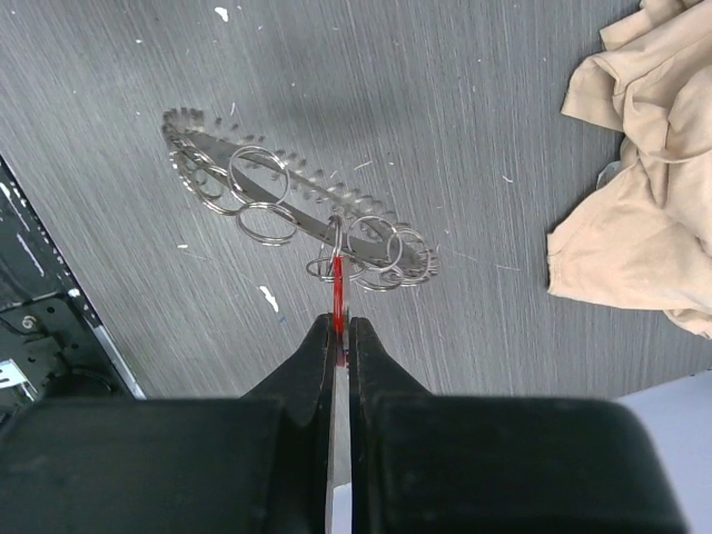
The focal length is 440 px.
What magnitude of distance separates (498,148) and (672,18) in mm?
164

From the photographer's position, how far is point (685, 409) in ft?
1.89

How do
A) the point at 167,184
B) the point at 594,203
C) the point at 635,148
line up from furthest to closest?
1. the point at 594,203
2. the point at 635,148
3. the point at 167,184

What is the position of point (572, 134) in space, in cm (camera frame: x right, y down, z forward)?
(20.2, -12.6, 39.4)

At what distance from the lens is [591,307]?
48.6cm

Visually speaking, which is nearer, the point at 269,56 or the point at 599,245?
the point at 269,56

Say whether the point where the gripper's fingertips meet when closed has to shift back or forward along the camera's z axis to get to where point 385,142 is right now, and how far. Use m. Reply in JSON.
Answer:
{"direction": "forward", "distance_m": 0.221}

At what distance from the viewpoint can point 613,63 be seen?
1.125ft

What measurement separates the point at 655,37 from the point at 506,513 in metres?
0.43

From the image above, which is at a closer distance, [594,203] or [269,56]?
[269,56]

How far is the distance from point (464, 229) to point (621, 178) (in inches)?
5.88

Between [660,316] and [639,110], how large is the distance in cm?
27.0

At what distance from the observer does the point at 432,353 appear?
47.6 cm

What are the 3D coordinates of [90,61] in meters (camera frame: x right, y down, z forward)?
(-0.186, -0.151, 0.310)

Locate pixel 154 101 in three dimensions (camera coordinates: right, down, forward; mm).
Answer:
(-148, -129, 328)

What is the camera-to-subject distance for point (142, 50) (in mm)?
313

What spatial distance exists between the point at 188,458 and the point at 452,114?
1.251 feet

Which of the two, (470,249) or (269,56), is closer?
(269,56)

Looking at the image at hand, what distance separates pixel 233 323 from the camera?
1.378 feet

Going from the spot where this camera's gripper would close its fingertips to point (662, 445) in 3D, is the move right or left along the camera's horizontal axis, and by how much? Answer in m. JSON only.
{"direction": "right", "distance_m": 0.026}

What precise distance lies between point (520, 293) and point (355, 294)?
178 millimetres

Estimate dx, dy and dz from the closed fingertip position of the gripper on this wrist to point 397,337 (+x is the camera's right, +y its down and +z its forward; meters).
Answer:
(0.052, 0.051, 0.310)

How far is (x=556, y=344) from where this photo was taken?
0.50 metres

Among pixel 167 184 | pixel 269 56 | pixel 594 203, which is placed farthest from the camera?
pixel 594 203

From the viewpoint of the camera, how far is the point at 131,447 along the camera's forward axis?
0.106ft

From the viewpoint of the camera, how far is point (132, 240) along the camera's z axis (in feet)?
1.21

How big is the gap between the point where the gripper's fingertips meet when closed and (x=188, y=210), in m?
0.27
